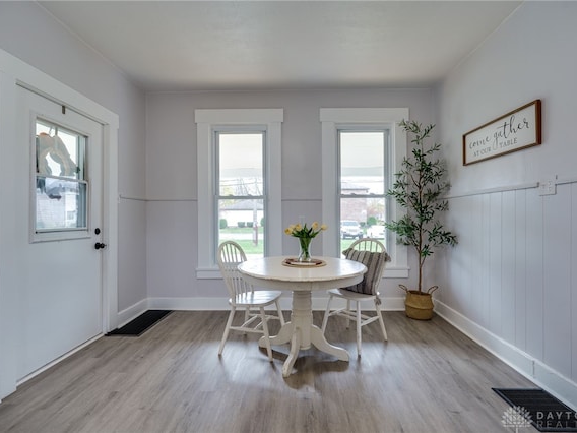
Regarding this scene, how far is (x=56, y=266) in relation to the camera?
7.45ft

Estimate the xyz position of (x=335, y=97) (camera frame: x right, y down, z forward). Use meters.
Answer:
(0.58, -1.47, 3.47)

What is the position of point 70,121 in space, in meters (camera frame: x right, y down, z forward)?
(-1.85, -0.81, 2.39)

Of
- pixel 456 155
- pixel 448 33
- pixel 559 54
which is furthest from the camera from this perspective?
pixel 456 155

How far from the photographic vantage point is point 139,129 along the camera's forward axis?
11.1 ft

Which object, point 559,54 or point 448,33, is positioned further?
point 448,33

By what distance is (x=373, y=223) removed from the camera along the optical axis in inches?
141

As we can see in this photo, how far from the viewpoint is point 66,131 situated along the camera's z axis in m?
2.40

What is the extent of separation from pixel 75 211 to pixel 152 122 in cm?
154

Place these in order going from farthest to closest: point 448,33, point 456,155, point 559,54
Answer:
point 456,155
point 448,33
point 559,54

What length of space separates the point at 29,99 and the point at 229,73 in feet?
5.69

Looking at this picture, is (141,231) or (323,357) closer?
(323,357)

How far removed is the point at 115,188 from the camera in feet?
9.51

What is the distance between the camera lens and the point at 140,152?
135 inches

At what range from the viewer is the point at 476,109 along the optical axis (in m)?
2.67

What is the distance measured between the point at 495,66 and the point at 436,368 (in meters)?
2.55

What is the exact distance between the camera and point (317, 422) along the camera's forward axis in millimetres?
1582

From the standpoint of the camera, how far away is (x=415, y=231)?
3324 mm

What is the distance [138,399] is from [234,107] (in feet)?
10.0

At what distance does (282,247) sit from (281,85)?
194 cm

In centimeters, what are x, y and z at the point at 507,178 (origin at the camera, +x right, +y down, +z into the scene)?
(178, -31, 228)

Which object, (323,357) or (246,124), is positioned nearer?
(323,357)

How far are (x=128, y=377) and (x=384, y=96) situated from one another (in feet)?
12.5
